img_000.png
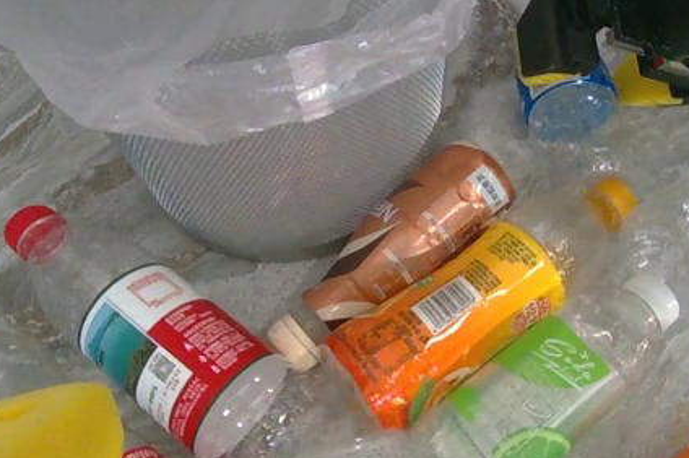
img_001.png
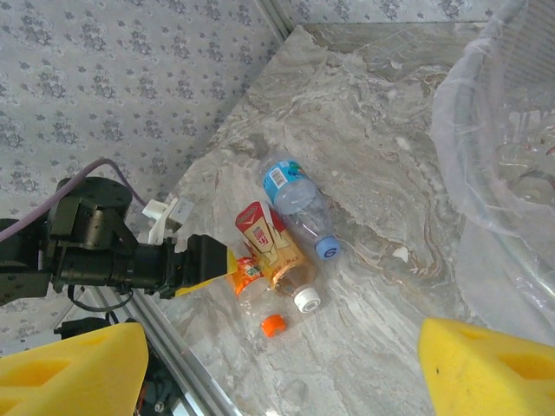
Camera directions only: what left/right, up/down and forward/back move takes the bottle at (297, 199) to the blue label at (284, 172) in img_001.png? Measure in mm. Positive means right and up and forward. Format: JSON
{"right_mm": -20, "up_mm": 41, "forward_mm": 17}
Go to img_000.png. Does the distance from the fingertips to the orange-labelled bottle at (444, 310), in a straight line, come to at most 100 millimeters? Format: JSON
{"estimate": false}
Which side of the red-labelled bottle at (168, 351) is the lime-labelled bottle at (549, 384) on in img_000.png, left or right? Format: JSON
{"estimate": "right"}
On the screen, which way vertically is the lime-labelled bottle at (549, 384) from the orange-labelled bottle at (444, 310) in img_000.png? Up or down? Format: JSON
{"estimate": "down"}
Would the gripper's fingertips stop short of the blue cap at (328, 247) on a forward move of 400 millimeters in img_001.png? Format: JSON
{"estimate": false}
